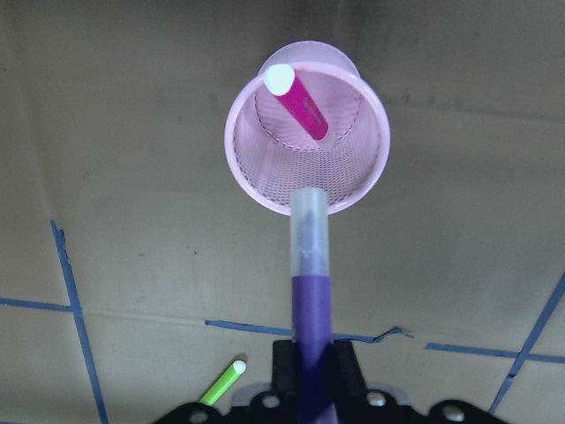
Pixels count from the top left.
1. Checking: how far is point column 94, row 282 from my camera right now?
about 411 millimetres
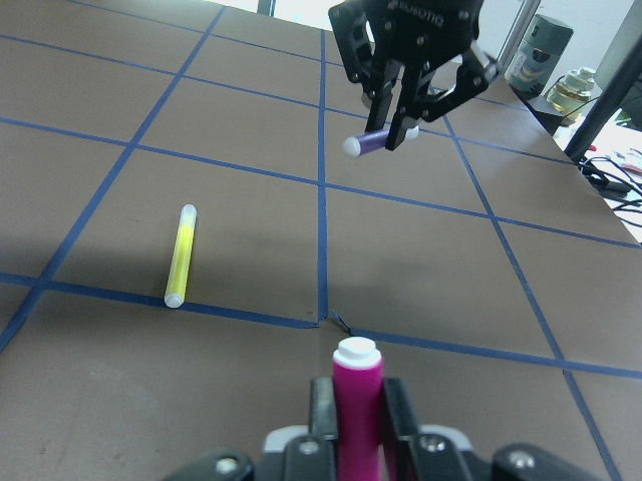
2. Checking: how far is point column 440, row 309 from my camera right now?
about 471 millimetres
